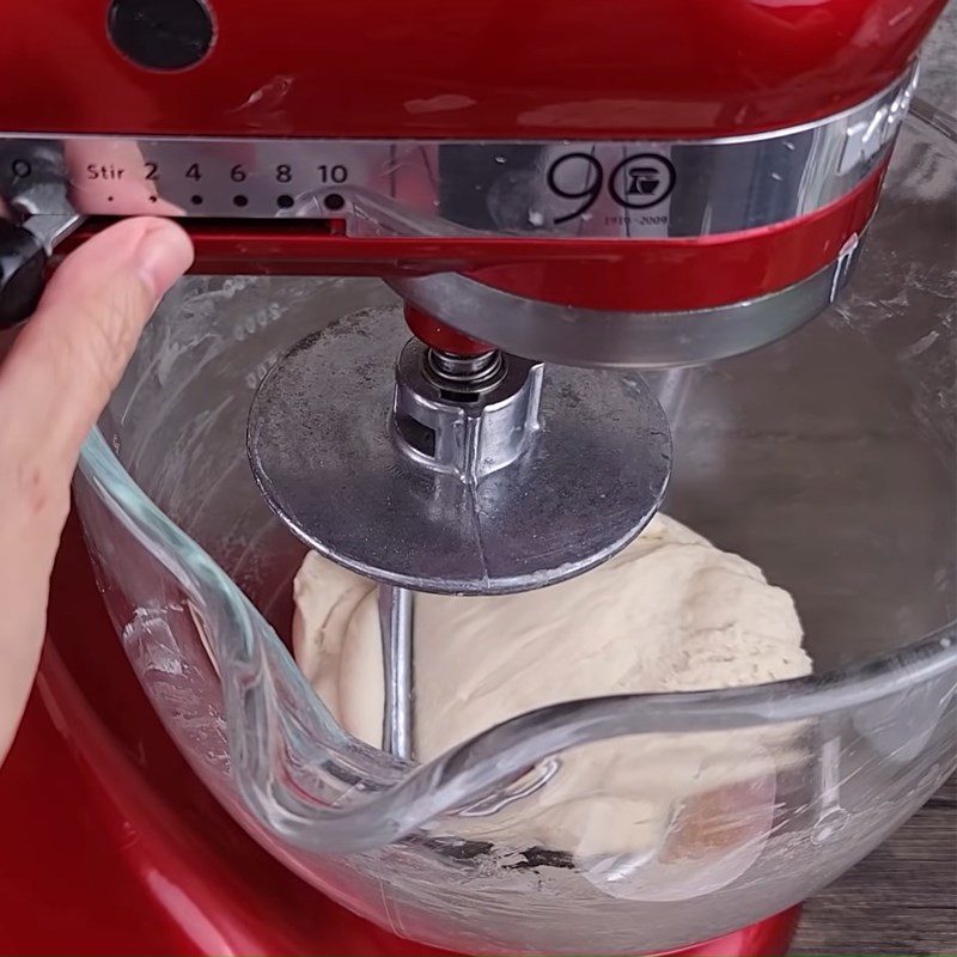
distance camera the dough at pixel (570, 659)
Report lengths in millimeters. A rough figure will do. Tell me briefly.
Estimated at 528 millimeters.

